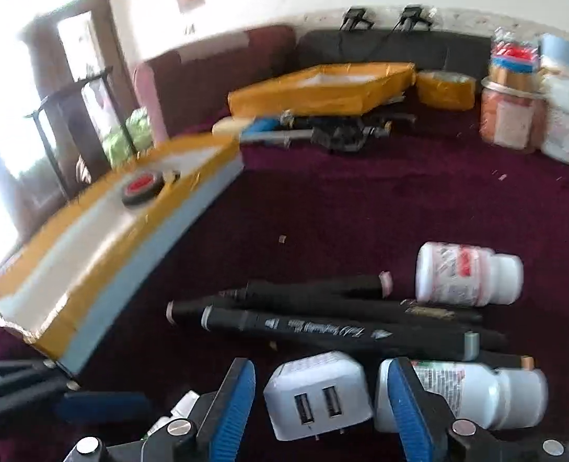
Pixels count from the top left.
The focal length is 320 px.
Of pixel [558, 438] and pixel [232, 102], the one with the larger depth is pixel [232, 102].
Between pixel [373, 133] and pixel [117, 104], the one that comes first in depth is pixel [373, 133].
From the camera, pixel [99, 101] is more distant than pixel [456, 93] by 223.5 centimetres.
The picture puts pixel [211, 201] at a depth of 32.2 centimetres.
